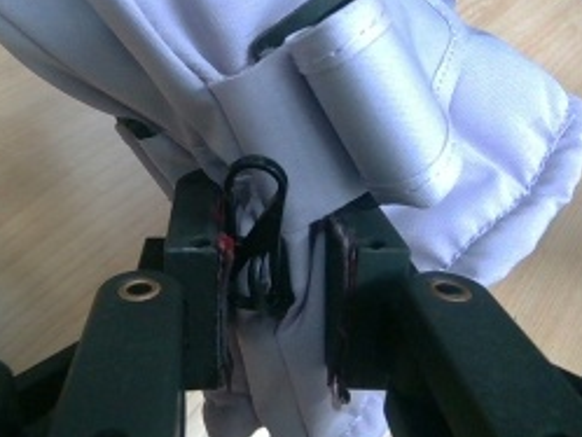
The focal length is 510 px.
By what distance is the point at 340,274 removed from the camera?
85mm

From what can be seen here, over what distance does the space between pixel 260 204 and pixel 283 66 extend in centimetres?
2.4

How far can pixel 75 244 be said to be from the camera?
0.694ft

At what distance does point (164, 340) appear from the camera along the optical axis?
61 millimetres

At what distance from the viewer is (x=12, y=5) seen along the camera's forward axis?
0.075 metres

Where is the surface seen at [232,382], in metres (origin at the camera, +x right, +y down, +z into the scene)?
(-0.012, 0.033, 0.104)

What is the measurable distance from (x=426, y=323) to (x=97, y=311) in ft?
0.143

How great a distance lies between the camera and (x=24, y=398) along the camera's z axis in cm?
6.1

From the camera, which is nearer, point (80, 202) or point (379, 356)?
point (379, 356)

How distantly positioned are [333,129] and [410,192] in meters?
0.016

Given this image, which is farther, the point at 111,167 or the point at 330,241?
the point at 111,167

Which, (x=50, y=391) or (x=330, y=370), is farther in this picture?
(x=330, y=370)

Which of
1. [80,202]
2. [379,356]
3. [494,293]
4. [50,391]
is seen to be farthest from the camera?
[494,293]

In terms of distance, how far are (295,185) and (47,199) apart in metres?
0.168

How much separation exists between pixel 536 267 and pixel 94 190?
25.1cm

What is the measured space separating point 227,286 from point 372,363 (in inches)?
1.06

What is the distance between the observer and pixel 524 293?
30.5 cm

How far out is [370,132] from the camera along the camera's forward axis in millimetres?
79

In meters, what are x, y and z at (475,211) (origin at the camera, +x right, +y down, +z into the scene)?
(0.043, -0.002, 0.128)

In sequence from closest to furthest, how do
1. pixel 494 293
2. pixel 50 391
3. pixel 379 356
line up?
1. pixel 50 391
2. pixel 379 356
3. pixel 494 293

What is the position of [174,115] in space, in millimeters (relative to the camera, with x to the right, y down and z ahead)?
(-21, -18, 87)

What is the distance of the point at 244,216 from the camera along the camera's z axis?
9.0 cm

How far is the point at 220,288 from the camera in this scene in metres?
0.080
